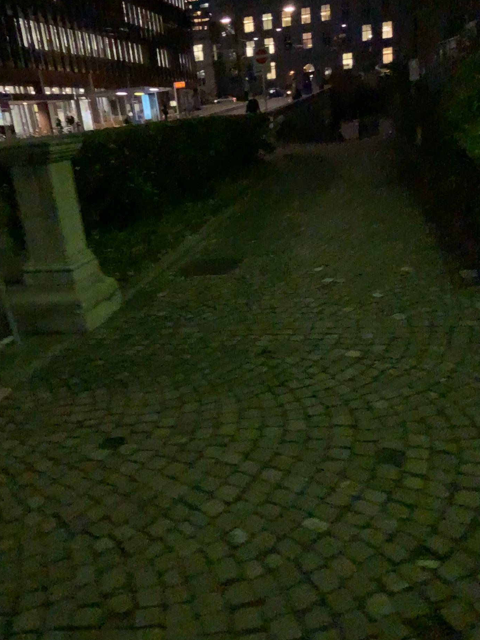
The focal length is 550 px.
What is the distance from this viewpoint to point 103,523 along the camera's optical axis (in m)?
2.17

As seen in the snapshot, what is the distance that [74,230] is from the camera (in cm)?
430

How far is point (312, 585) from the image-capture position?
69.3 inches

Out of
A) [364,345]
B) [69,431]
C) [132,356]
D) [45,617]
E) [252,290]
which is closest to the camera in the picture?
[45,617]

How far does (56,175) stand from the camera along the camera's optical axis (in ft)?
13.5

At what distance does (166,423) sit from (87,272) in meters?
2.02

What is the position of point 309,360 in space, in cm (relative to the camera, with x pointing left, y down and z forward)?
(-42, 25, 332)

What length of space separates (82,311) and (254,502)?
265cm

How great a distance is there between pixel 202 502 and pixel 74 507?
54cm

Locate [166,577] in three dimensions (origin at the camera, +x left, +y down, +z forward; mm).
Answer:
(247, 863, 1857)

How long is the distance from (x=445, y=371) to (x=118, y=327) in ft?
7.98

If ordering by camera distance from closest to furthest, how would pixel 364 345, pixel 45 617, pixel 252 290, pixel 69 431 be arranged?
pixel 45 617, pixel 69 431, pixel 364 345, pixel 252 290

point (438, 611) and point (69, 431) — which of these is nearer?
point (438, 611)

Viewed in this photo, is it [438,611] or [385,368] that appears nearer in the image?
[438,611]

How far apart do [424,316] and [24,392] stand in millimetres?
2650

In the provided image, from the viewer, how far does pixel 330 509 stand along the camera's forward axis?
6.82 feet

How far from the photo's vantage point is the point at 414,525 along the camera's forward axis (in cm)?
195

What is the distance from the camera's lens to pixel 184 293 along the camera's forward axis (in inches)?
194

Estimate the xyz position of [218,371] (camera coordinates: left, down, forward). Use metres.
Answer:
(0.13, 0.31, 3.33)

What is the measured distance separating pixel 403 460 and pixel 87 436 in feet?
5.08

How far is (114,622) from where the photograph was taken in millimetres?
1712

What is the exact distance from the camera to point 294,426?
8.73 ft

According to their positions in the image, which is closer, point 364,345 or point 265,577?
point 265,577
